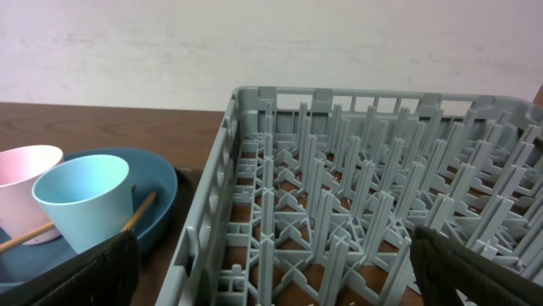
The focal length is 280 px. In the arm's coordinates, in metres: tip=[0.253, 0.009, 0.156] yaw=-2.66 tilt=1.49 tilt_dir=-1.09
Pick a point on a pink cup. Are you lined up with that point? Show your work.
Pink cup: pixel (25, 161)
Where the gripper would land if it went straight down: below the picture
Offset right in the picture ≈ -0.261 m
Offset up in the picture ≈ 0.184 m
Picture right, in the arm's axes = (cos(yaw), sin(yaw)) = (cos(-2.66), sin(-2.66)) = (-0.886, -0.463)
Picture up, in the arm's axes = (-sin(yaw), cos(yaw)) = (0.463, -0.886)
Move = offset right · picture right + offset up · picture up = -0.261 · (-0.886, -0.463) + 0.184 · (0.463, -0.886) = (0.316, -0.042) m
Target = tip + move = (0.253, 0.009) + (0.316, -0.042) = (0.569, -0.033) m
Length of the move = √(0.316² + (-0.042)²) = 0.319 m
Lined up (within 0.02 m)? 0.319 ≥ 0.02, so no
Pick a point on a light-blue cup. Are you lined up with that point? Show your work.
Light-blue cup: pixel (81, 191)
Where the gripper would land if it went straight down: below the picture
Offset right in the picture ≈ -0.193 m
Offset up in the picture ≈ 0.160 m
Picture right, in the arm's axes = (cos(yaw), sin(yaw)) = (cos(-2.66), sin(-2.66)) = (-0.886, -0.463)
Picture up, in the arm's axes = (-sin(yaw), cos(yaw)) = (0.463, -0.886)
Move = offset right · picture right + offset up · picture up = -0.193 · (-0.886, -0.463) + 0.160 · (0.463, -0.886) = (0.245, -0.052) m
Target = tip + move = (0.253, 0.009) + (0.245, -0.052) = (0.498, -0.043) m
Length of the move = √(0.245² + (-0.052)²) = 0.250 m
Lined up (within 0.02 m)? 0.250 ≥ 0.02, so no
